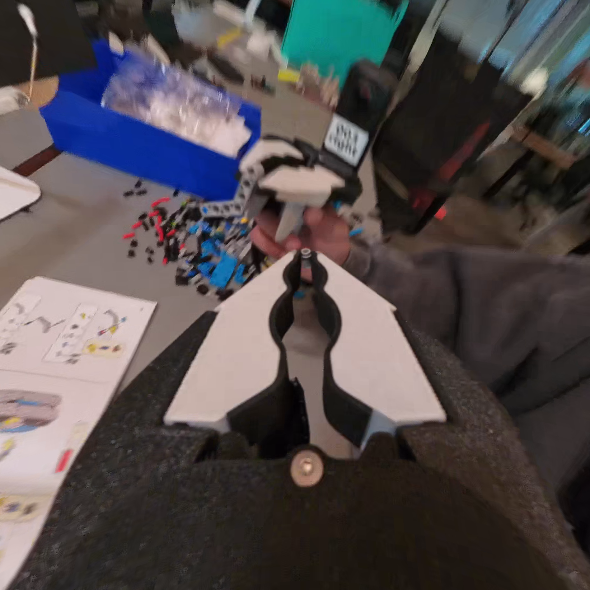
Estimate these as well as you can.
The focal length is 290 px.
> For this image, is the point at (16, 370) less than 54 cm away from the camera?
Yes.
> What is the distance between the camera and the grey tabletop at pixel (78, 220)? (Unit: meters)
0.396 m.
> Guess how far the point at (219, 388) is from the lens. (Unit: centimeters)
7.2 cm.
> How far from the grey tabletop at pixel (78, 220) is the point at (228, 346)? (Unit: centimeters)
42.9 cm.
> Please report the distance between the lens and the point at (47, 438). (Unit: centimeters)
25.4 cm.
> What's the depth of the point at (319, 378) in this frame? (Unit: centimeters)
38.5 cm.
